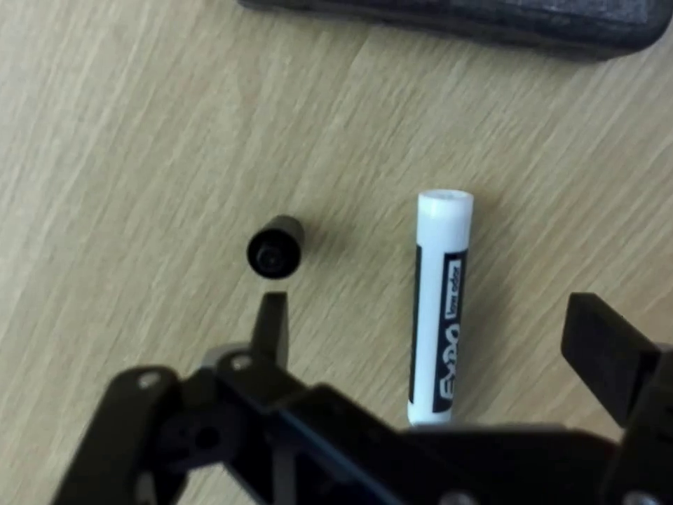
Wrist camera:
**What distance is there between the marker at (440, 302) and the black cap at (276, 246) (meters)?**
0.063 meters

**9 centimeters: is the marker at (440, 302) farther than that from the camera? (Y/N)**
Y

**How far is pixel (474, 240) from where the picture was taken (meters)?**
0.199 meters

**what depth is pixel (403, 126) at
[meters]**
0.189 meters

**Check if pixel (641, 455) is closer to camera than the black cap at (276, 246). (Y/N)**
Y

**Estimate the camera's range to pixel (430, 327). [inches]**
7.5 inches

